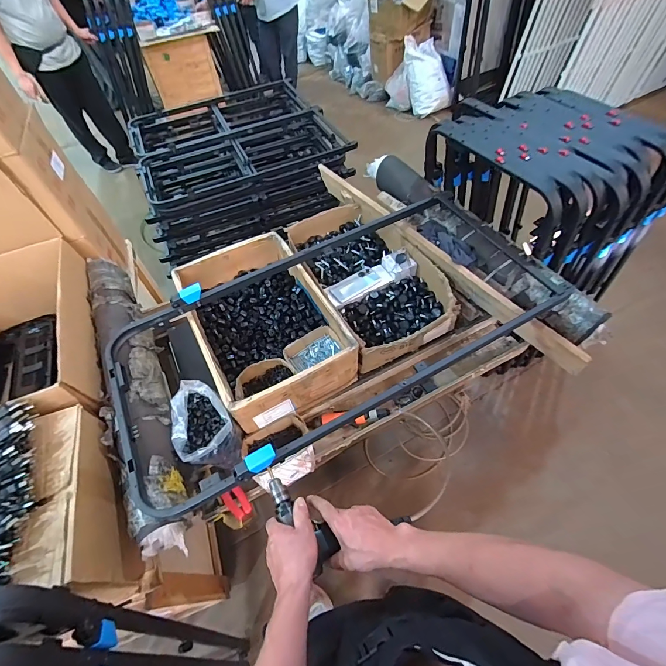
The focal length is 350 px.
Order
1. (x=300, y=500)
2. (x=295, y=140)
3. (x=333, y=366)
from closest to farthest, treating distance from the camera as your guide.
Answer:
(x=300, y=500)
(x=333, y=366)
(x=295, y=140)

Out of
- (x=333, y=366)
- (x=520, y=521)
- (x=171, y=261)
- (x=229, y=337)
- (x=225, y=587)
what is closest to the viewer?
(x=333, y=366)

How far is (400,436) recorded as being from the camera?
61.13 inches

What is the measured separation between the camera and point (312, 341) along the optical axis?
3.404 feet

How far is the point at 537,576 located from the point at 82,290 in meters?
1.193

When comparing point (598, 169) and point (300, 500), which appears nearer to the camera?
point (300, 500)

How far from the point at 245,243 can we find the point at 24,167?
0.563 meters

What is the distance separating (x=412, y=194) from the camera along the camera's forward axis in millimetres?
1222

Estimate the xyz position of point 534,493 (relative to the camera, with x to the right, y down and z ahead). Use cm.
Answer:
(82.0, 65.3, 143.4)

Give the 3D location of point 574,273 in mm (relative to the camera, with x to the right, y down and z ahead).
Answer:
(794, -197, 1157)

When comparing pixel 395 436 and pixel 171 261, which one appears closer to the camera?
pixel 395 436

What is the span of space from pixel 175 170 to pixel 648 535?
2736mm

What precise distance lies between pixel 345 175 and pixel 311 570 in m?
1.908

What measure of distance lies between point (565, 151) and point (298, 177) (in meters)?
1.524

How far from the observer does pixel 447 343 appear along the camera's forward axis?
1.088 metres

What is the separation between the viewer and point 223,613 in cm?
123.2

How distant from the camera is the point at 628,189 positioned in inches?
36.46

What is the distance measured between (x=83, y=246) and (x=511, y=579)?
4.246 feet

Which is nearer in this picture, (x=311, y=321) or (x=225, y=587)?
(x=311, y=321)

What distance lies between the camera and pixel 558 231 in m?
1.004

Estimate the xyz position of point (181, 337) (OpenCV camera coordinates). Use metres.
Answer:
(-0.498, 0.014, 1.160)

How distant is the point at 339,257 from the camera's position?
4.027ft

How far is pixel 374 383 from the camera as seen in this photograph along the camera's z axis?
40.59 inches
